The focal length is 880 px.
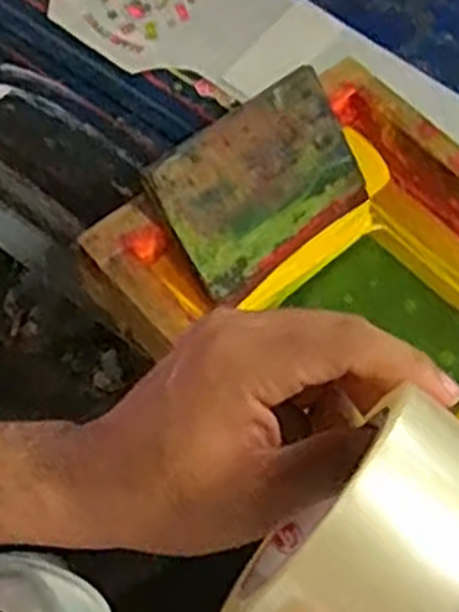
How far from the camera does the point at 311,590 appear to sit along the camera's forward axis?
250mm

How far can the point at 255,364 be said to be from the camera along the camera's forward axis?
0.30 meters

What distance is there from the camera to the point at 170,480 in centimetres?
30.3

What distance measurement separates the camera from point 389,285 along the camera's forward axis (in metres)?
0.60

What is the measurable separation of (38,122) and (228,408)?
0.42 meters

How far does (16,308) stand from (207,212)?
1.21 meters

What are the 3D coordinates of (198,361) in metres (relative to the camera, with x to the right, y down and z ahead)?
(-0.011, 0.019, 0.307)

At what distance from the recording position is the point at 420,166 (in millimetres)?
605

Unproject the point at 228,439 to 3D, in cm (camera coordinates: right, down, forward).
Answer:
(0.0, 4.6, 30.4)

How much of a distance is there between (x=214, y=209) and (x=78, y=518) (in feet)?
0.89

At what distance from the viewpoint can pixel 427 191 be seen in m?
0.61

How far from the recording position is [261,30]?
2.270 feet

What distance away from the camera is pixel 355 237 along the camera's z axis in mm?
612

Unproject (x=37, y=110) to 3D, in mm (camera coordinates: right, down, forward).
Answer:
(-145, -147, 668)

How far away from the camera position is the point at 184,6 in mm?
709
